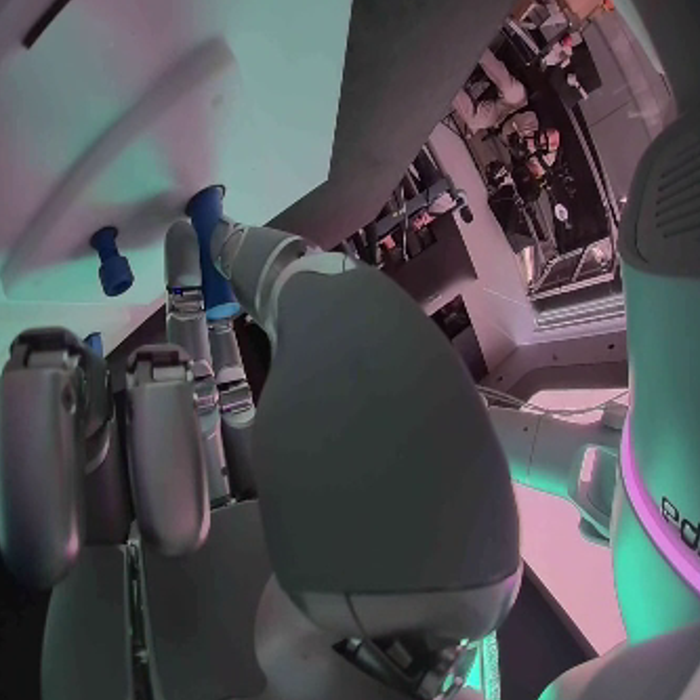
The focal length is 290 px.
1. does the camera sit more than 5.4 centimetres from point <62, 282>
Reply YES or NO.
YES
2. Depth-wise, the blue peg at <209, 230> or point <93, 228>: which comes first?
Point <93, 228>
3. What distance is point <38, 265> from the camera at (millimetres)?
~58 millimetres
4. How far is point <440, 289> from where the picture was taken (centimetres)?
~147.2 centimetres
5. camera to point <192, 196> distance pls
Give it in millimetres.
~103 millimetres
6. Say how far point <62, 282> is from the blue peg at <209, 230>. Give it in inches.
~2.7 inches
